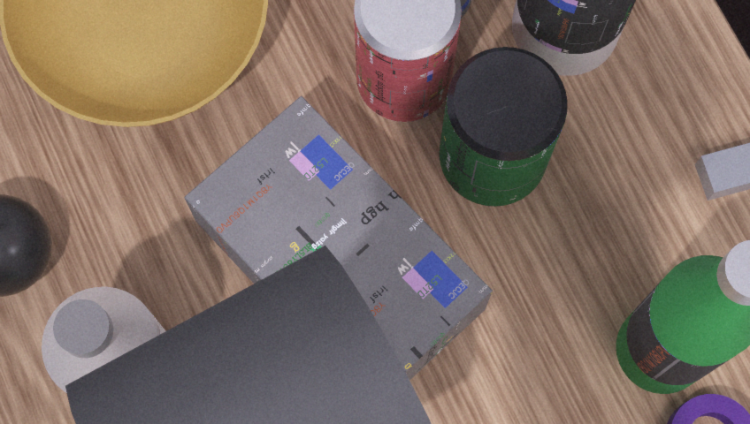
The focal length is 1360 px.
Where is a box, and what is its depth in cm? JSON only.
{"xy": [348, 213], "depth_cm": 86.2}
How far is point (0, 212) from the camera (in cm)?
86.0
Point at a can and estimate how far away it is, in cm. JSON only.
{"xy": [501, 125], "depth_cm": 82.5}
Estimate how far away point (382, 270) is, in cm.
85.1
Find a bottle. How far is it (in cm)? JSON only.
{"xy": [688, 322], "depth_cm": 74.3}
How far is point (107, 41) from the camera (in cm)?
95.4
